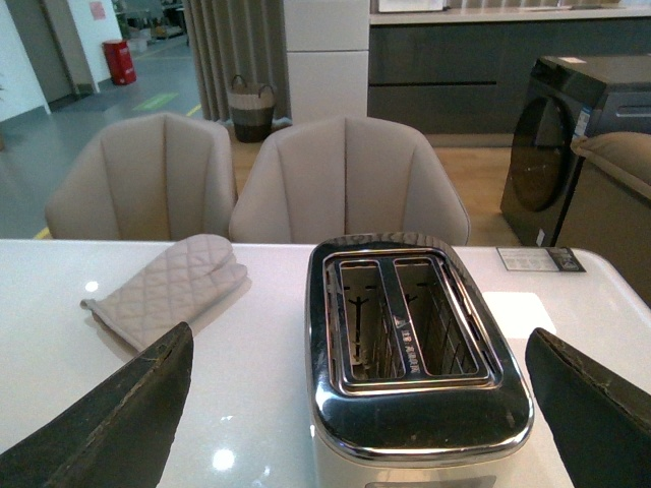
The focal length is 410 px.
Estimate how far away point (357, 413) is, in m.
0.263
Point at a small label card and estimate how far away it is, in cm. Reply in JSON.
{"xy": [556, 259], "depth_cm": 72.8}
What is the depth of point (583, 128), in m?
1.609
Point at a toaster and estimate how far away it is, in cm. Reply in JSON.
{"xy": [421, 404], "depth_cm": 26.7}
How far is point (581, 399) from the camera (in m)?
0.081
